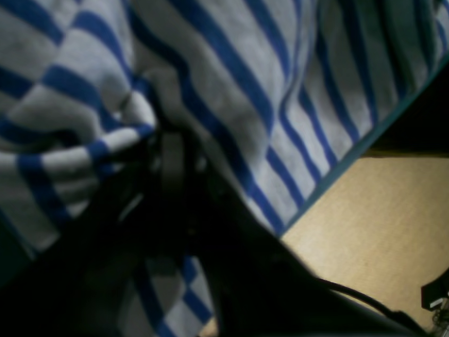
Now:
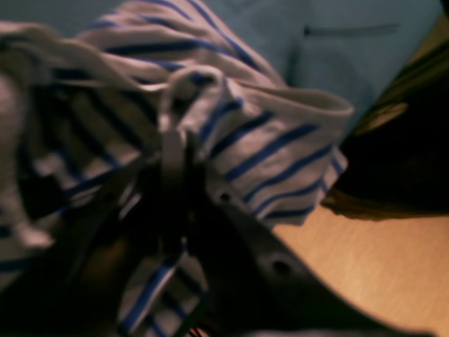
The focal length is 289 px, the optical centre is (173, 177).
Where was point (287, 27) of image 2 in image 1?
out of view
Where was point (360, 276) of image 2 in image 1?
[326, 211]
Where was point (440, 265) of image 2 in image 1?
[398, 208]
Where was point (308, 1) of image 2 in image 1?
out of view
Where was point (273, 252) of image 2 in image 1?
on the gripper
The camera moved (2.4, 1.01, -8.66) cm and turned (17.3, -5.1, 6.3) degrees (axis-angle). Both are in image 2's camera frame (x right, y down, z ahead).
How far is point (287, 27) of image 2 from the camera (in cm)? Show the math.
Match in image 1: out of view, so can't triangulate
Depth ≈ 30.3 cm
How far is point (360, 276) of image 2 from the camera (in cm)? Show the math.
Match in image 1: (326, 211)
Lens distortion: small
Without the rotation = (326, 211) rotated by (-17.3, 5.1, -6.3) degrees = (383, 289)
Parallax in x = 383 − 360 = 23 px
Pixels from centre = 383 − 173 = 210 px
Depth = (focal length × move right − pixels from centre × move ahead) ÷ parallax = (289 × 2.4 − 210 × (-8.66)) ÷ 23 = (693.6 − (-1818.6)) ÷ 23 = 2512.2 ÷ 23 = 109.2 cm
